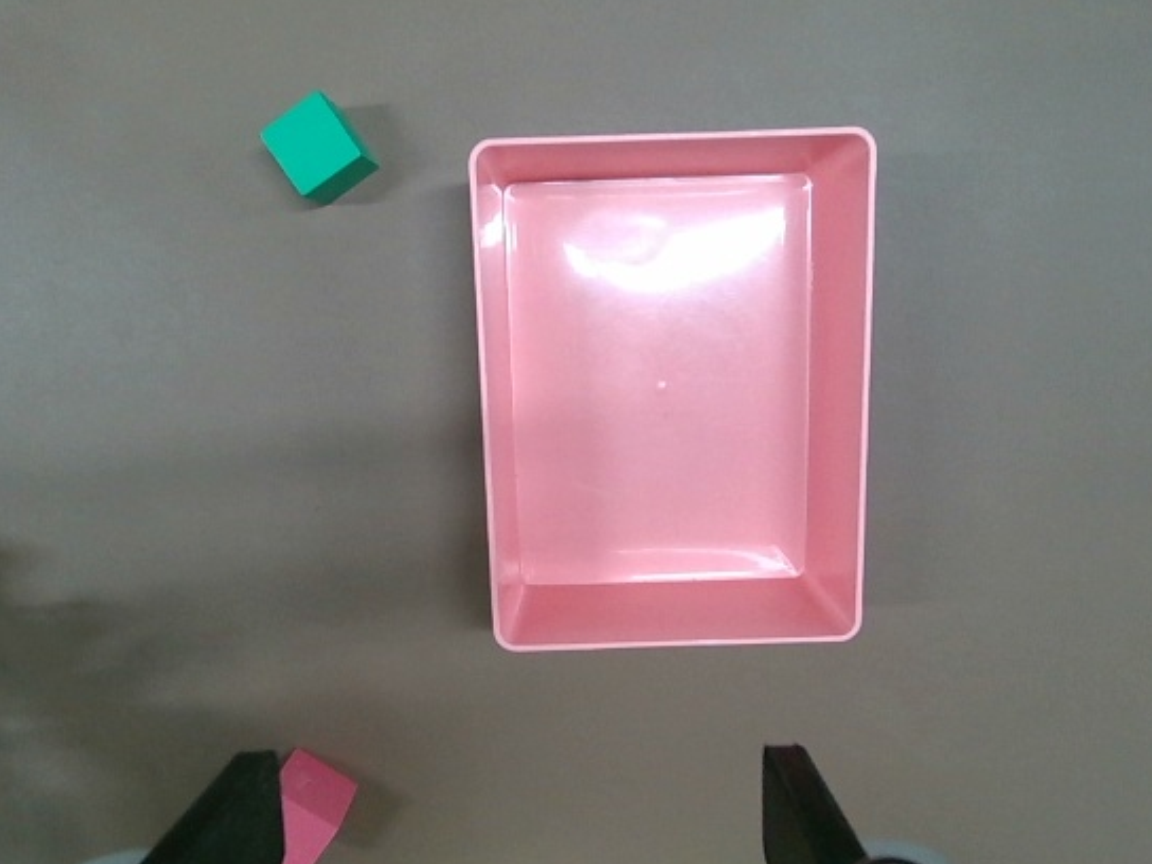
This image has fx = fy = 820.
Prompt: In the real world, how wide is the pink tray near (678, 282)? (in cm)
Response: Around 24.7cm across.

